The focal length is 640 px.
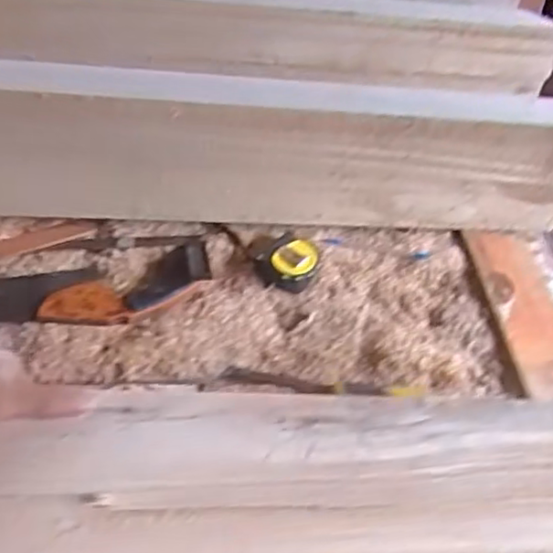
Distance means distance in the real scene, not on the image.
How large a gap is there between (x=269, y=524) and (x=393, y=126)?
472 millimetres

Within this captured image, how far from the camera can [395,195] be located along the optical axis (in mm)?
809

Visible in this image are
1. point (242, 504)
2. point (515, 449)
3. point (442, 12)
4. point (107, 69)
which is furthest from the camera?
point (442, 12)

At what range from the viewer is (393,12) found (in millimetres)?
957

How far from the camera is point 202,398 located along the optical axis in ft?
1.598

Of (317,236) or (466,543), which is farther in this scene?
(317,236)

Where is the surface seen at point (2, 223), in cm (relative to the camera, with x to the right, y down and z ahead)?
(-33.1, -6.4, 78.4)

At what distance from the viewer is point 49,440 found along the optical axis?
17.63 inches

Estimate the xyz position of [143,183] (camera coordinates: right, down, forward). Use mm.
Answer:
(-152, -107, 741)

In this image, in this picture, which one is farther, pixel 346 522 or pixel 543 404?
pixel 543 404

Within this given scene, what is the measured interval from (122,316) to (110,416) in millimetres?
254

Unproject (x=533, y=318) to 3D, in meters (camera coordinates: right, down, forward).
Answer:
(0.310, 0.051, 0.769)

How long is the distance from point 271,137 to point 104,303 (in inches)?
10.27

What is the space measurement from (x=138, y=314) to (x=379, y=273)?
305mm

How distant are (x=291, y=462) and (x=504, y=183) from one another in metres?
0.519

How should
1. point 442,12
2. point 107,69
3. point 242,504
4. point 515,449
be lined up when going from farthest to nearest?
1. point 442,12
2. point 107,69
3. point 515,449
4. point 242,504

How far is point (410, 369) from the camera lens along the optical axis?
0.709 metres

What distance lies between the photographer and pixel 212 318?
0.734 meters

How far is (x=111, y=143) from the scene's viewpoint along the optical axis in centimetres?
69.2

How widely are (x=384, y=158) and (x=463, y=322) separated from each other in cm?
21.8

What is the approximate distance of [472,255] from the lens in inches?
33.15

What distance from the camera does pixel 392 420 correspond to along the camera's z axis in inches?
19.33
